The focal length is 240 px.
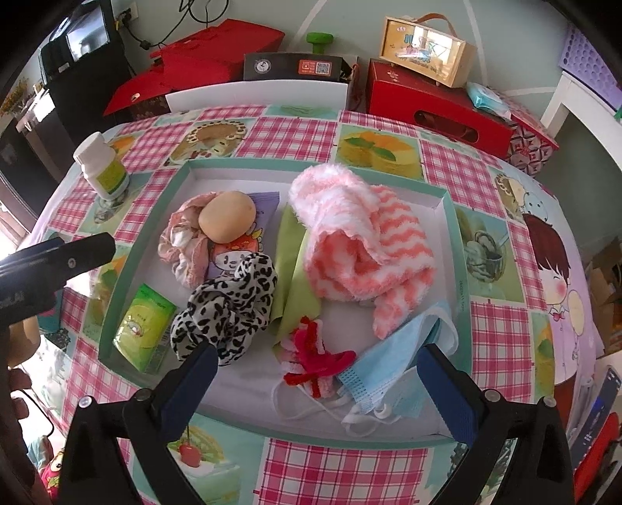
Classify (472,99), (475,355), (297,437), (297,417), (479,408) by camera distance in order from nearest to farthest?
(479,408) < (297,437) < (297,417) < (475,355) < (472,99)

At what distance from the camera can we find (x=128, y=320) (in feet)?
0.49

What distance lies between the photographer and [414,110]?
1.163 feet

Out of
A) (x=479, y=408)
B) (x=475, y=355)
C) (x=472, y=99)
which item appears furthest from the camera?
(x=472, y=99)

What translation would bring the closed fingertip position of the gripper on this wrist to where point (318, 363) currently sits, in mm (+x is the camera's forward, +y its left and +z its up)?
(13, -1, -20)

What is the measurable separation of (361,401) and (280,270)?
0.368 ft

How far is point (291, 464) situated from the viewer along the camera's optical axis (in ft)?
0.43

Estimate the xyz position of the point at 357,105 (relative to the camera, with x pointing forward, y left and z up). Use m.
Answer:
(0.419, -0.091, 0.365)

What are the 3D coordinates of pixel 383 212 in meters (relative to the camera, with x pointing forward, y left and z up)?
(0.180, -0.054, 0.048)

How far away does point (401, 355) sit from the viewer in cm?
13.7

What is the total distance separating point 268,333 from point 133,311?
11.6 cm

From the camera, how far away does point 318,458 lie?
0.14 m

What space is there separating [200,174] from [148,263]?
4.73 inches

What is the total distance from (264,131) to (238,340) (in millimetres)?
290

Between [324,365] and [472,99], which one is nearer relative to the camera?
[324,365]

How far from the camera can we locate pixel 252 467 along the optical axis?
0.13 meters

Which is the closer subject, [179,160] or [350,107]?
[179,160]

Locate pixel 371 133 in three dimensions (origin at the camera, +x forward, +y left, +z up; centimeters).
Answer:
(29.3, -8.0, 20.1)

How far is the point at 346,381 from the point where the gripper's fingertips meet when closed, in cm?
4.5

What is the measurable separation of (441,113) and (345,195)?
0.41 meters

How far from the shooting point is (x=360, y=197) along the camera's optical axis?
0.15 metres

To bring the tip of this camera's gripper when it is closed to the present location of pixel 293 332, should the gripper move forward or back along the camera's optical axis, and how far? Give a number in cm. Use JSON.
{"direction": "forward", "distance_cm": 2.7}

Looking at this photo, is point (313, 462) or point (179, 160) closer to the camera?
point (313, 462)

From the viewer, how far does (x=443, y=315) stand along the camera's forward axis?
11.3 centimetres

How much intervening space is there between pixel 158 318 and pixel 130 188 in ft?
0.80

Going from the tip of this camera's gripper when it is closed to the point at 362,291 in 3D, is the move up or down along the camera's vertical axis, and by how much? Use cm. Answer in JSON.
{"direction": "up", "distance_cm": 2.6}

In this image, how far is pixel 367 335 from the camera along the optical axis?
0.574 ft
